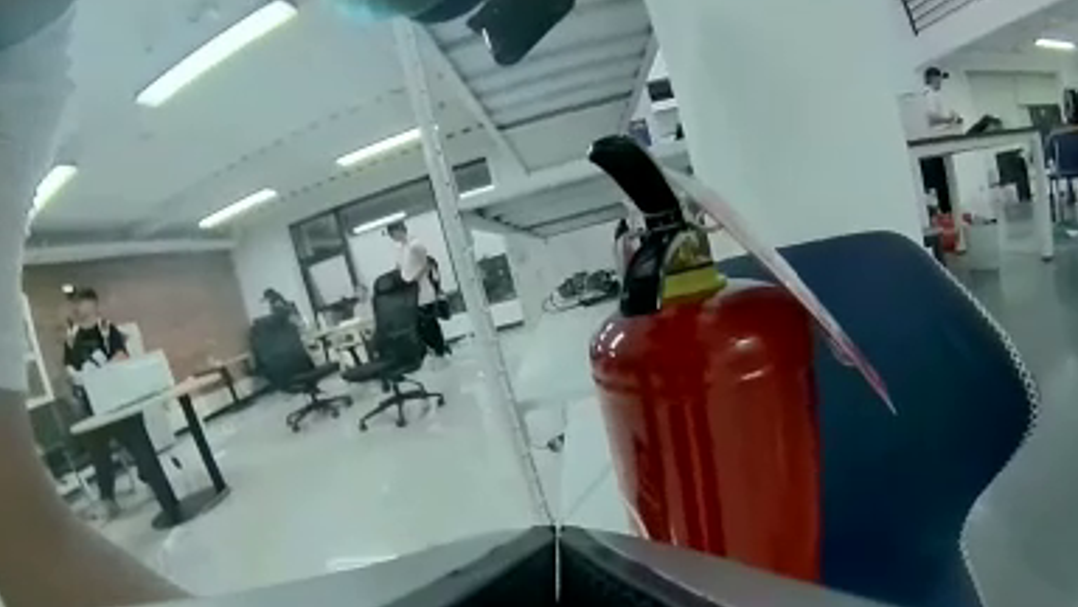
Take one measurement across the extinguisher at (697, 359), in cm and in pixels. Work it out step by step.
Actual size ≈ 10.7 cm
Opposite edges: (593, 359), (809, 359)
Apparent size = 809 - 593 = 216 px
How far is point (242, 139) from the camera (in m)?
3.405
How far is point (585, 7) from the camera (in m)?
0.872
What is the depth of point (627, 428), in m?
0.218
